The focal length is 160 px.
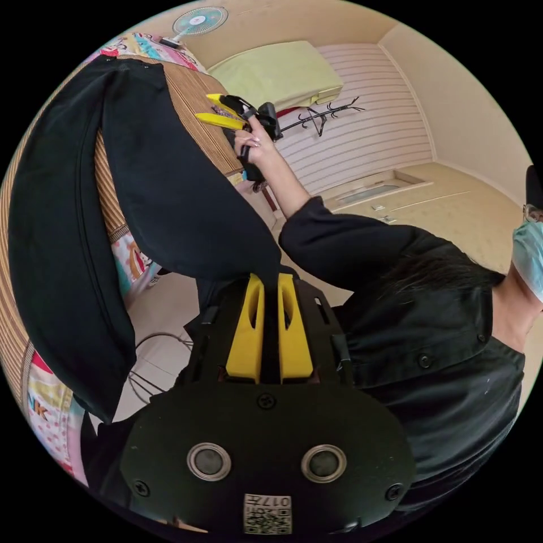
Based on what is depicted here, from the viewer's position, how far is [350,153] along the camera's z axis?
5.689ft

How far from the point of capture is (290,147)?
5.906 ft

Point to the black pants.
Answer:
(169,192)

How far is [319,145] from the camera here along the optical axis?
173.0 centimetres

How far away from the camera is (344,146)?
5.485 feet

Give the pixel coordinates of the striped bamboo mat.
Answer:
(198, 107)

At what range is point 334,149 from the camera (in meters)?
1.733

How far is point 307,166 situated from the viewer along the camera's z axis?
1.976m

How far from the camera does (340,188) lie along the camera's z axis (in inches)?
81.88
